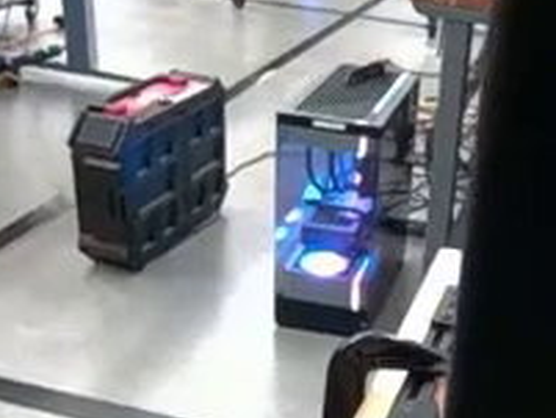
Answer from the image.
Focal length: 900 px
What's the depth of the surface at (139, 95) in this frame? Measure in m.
2.28 meters
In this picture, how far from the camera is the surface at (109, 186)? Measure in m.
2.16 meters
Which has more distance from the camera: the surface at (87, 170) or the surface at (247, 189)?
the surface at (247, 189)
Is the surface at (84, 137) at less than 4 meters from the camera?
yes
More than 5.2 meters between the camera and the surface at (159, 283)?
no
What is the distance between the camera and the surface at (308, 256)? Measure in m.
2.03 meters
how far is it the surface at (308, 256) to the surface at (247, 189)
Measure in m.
0.70 meters
